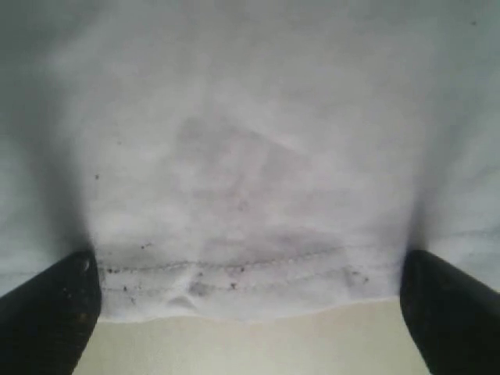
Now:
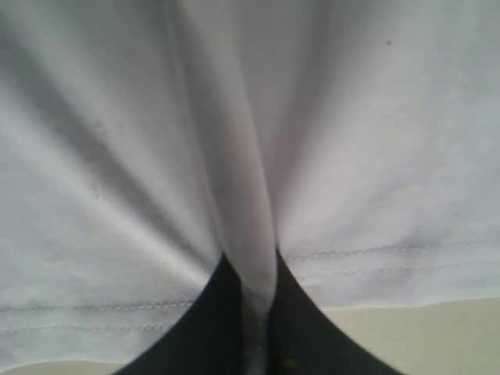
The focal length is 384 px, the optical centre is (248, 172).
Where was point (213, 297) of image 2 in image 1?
on the gripper
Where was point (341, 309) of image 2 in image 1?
[371, 302]
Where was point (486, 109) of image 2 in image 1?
out of view
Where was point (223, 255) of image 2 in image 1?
moved
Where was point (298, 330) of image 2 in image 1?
on the gripper
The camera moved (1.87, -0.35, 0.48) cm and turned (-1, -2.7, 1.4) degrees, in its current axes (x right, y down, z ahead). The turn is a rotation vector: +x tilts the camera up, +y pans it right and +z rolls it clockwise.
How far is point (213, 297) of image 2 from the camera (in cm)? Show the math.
Same point in image 1: it moves with the camera, so can't triangulate
Depth by eye ≈ 8.8 cm
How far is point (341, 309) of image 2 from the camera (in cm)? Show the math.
Same point in image 1: (371, 302)
Lens distortion: small
With the camera's turn undone = (371, 302) rotated by (1, 2.7, -1.4) degrees = (394, 293)
Parallax in x = 394 - 341 = 53 px
Pixels from centre = 394 - 248 = 146 px
Depth = (focal length · move right - pixels from centre · move ahead) / parallax = (384 · 1.87 - 146 · 0.48) / 53 = (718.08 - 70.08) / 53 = 648 / 53 = 12.2 cm
